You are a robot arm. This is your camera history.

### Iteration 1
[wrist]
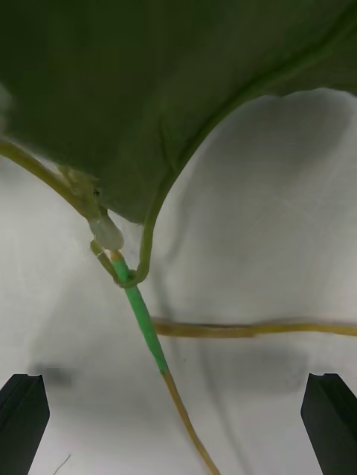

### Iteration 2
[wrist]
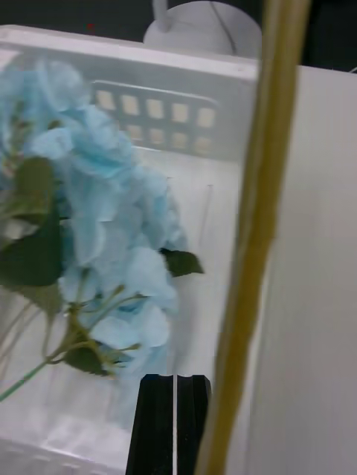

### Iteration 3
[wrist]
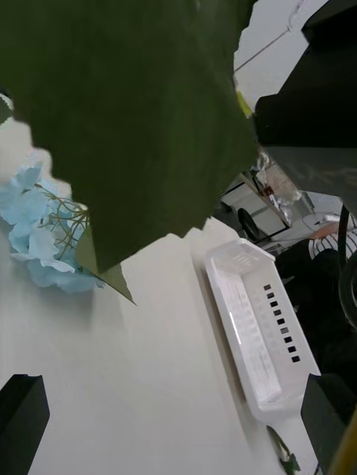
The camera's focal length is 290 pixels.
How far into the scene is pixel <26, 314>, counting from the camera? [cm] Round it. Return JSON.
{"value_cm": 30}

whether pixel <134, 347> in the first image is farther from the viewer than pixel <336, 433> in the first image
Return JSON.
{"value": true}

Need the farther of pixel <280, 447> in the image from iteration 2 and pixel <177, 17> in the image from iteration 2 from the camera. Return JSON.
{"value": "pixel <177, 17> in the image from iteration 2"}

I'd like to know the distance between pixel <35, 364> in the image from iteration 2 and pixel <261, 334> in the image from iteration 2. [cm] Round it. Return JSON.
{"value_cm": 23}

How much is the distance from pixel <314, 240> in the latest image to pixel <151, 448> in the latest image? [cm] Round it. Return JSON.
{"value_cm": 250}

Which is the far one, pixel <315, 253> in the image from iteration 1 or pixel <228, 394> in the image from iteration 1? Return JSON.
{"value": "pixel <228, 394> in the image from iteration 1"}

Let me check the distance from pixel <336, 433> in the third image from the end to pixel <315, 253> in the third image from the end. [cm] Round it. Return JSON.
{"value_cm": 5}

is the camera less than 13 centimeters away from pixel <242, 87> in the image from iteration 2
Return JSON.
{"value": false}

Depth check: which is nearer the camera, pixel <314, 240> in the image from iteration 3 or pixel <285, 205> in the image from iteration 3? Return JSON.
{"value": "pixel <314, 240> in the image from iteration 3"}

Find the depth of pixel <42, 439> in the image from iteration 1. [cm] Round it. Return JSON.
{"value_cm": 12}

